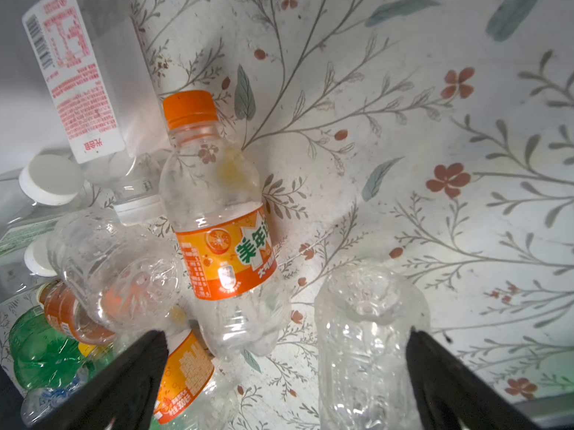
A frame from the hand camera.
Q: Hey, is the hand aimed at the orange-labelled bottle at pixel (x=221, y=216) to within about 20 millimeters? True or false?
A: false
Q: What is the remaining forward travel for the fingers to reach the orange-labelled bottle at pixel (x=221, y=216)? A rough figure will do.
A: 5 centimeters
